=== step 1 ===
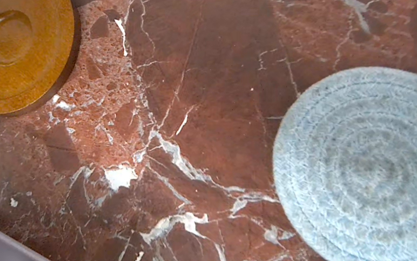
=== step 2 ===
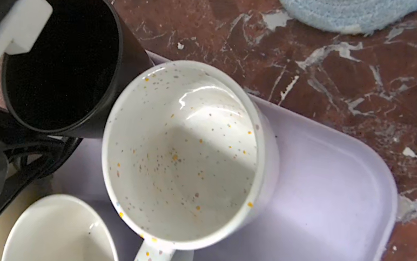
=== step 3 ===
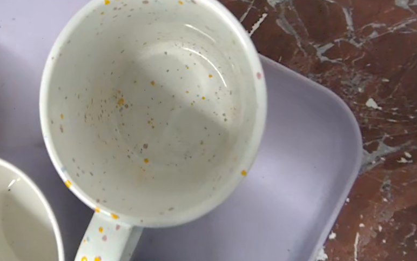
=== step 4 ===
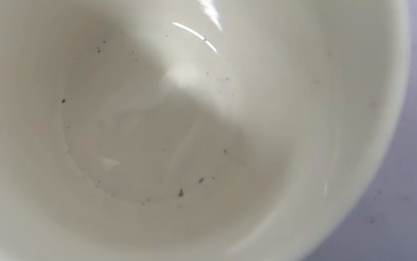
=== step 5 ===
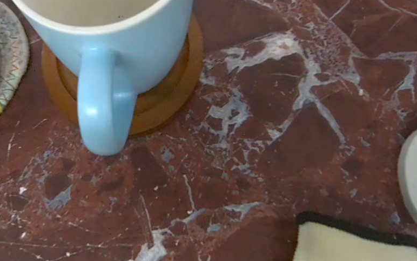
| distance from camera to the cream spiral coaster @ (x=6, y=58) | 0.230 m |
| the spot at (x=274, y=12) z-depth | 0.261 m |
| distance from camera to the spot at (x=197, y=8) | 0.256 m |
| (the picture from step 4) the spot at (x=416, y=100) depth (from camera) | 0.182 m |
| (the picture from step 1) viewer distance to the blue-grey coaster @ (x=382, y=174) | 0.224 m |
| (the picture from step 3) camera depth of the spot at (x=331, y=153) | 0.232 m |
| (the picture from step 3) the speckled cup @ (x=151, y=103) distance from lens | 0.226 m |
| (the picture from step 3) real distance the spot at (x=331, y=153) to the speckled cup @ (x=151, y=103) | 0.108 m |
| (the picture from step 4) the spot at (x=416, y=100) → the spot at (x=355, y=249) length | 0.067 m |
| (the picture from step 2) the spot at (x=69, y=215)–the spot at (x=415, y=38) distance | 0.258 m |
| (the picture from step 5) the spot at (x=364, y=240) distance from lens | 0.202 m |
